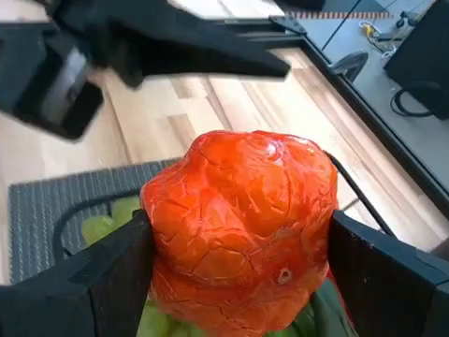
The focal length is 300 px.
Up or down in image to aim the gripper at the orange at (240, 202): up
